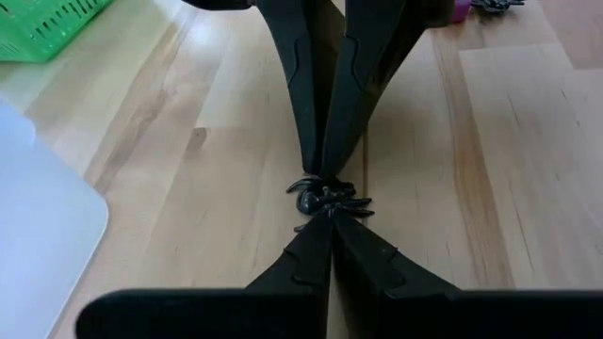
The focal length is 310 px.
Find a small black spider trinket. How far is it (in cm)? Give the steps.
Position in the image: (325, 196)
Edge pixels: (298, 194), (368, 198)
Size in pixels = √((368 − 298)² + (198 − 194)²) = 70 px
Actual size ≈ 2.7 cm
Depth = focal length × actual size / size in pixels = 310 × 2.7 / 70 = 12.0 cm
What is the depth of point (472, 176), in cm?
11.2
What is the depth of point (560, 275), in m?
0.090
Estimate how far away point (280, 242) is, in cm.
11.3
